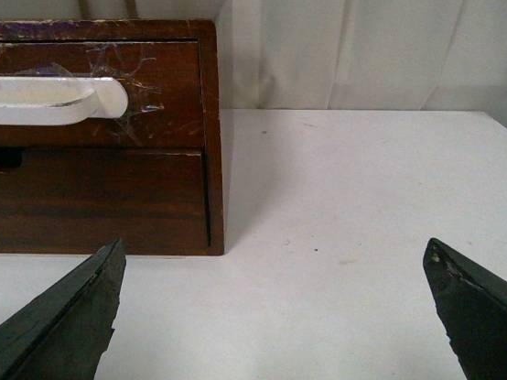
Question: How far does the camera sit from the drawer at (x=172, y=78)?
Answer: 10.0 inches.

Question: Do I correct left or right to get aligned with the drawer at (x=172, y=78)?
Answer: Left.

